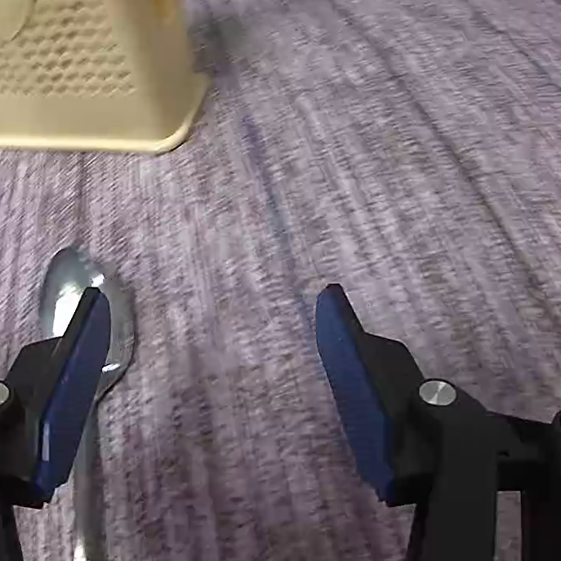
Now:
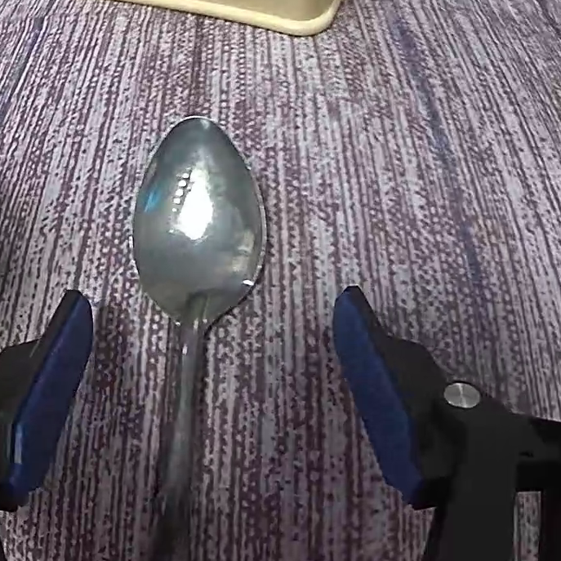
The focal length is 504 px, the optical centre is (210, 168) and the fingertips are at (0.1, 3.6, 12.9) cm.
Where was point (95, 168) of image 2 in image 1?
[12, 294]
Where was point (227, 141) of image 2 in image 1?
[90, 262]
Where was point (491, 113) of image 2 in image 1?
[327, 182]
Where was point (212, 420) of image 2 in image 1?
[107, 469]
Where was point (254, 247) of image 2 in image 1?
[125, 337]
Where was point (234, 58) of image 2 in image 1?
[109, 185]
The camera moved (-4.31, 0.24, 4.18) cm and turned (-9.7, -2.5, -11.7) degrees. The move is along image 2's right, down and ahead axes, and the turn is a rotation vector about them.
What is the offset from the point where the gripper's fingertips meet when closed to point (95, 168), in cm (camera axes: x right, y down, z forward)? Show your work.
Match in image 1: (12, 294)
Lens distortion: too large to triangulate
Depth ≈ 16.3 cm
Right of the camera = (x − centre x) × depth ÷ focal length = (95 − 210) × 16.3 ÷ 504 = -3.7 cm
Down from the camera = (y − centre y) × depth ÷ focal length = (168 − 168) × 16.3 ÷ 504 = 0.0 cm
Offset = (right, down, depth) − fingertips = (-3.7, 0.0, 16.3) − (0.1, 3.6, 12.9) = (-3.8, -3.6, 3.4) cm
Between the fingers? no
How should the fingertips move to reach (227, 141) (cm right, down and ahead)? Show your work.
Match in image 1: (90, 262)
Lens distortion: small
Corrected for the turn = (90, 262) rotated by (9.7, 2.5, 11.7) degrees = (107, 152)
Shift in x = 107 − 227 = -120 px
Pixels from centre = 107 − 210 = -103 px
Depth = (focal length × move right − pixels from centre × move ahead) ÷ shift = (504 × (-4.31) − (-103) × 4.18) ÷ (-120) = (-2172.24 − (-430.54)) ÷ (-120) = -1741.7 ÷ (-120) = 14.5 cm
Right of the camera = (x − centre x) × depth ÷ focal length = (227 − 210) × 14.5 ÷ 504 = 0.5 cm
Down from the camera = (y − centre y) × depth ÷ focal length = (141 − 168) × 14.5 ÷ 504 = -0.8 cm
Offset = (right, down, depth) − fingertips = (0.5, -0.8, 14.5) − (0.1, 3.6, 12.9) = (0.4, -4.4, 1.6) cm
Between the fingers? no
